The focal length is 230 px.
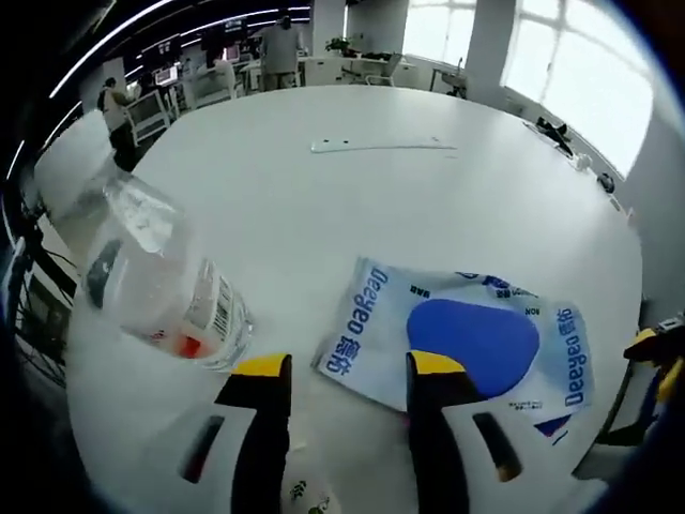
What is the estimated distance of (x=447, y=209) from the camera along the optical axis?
0.264 metres

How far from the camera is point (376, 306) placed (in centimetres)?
16.5

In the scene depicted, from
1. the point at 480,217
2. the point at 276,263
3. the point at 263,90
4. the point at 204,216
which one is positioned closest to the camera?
the point at 276,263

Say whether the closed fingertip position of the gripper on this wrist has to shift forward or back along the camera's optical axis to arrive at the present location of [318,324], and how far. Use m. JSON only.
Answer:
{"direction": "forward", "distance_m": 0.045}

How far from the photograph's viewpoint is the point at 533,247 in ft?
0.778

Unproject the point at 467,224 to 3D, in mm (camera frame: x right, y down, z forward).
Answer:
(145, -38, 250)

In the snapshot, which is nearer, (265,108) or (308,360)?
(308,360)

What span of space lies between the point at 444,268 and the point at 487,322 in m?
0.078

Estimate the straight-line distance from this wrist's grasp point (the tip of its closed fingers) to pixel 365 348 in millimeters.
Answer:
31

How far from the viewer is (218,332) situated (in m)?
0.091

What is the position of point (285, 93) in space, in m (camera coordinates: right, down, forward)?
(-0.220, -0.554, 0.606)

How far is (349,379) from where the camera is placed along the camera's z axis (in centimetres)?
13.3

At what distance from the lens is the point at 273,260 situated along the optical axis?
0.668 feet

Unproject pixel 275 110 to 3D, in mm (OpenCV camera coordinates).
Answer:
(-191, -373, 474)

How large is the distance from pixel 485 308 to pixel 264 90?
2.950 m

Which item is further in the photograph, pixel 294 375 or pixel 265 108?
pixel 265 108

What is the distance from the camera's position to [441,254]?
0.719 ft

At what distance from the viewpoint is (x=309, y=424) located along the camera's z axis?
0.404 feet

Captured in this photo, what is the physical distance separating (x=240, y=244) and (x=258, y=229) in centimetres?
2.6

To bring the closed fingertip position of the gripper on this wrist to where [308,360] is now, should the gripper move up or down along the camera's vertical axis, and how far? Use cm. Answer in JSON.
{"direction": "down", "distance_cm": 2.7}

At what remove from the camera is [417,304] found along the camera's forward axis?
169 mm

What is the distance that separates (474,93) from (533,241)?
1.258 metres

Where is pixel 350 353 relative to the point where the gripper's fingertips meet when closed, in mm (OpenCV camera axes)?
(3, 18, 21)

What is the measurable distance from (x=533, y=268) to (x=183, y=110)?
4518 mm

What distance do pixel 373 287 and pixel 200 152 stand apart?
422 mm

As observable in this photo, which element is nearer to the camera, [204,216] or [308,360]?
[308,360]

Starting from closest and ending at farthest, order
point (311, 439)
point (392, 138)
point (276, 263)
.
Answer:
point (311, 439) < point (276, 263) < point (392, 138)
